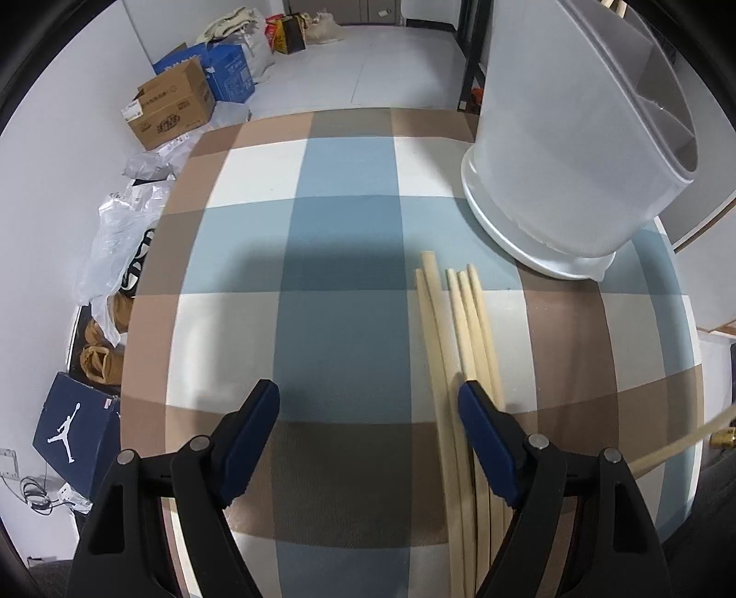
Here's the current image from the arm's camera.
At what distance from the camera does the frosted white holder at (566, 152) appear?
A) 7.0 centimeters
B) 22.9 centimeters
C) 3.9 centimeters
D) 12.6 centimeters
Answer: A
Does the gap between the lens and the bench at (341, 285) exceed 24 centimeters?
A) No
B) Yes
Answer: A
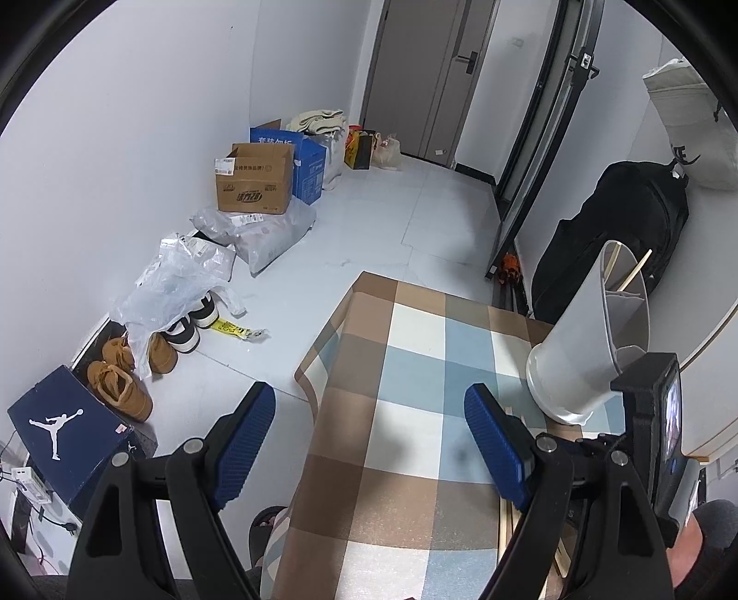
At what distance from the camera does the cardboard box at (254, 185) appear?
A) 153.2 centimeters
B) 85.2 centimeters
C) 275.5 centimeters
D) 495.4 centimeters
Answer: B
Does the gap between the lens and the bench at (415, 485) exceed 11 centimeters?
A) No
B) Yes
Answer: B
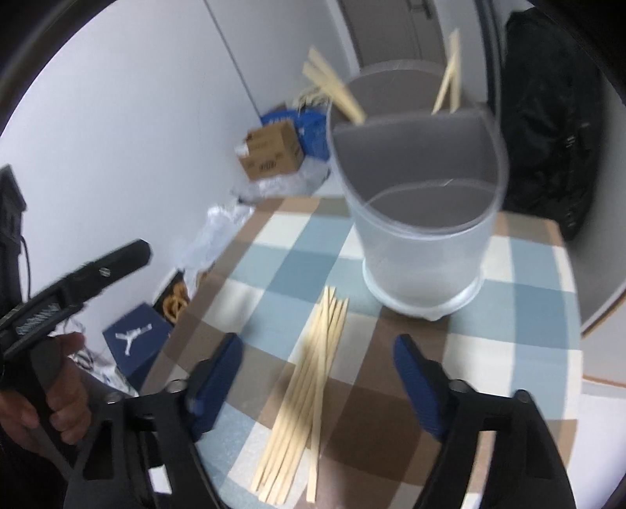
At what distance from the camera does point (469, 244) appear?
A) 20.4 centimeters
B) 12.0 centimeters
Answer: B
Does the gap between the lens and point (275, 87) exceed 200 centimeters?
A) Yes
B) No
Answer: B
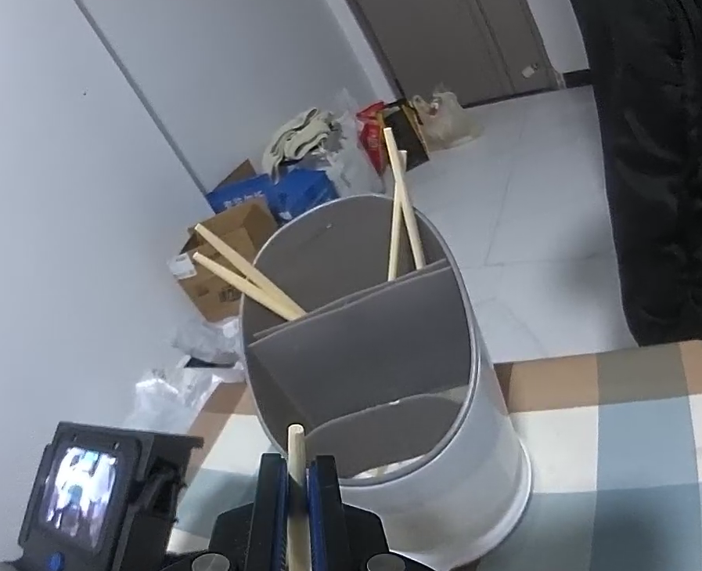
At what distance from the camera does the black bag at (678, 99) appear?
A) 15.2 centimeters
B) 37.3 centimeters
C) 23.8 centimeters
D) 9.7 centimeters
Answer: C
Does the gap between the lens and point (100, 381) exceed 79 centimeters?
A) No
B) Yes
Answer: B
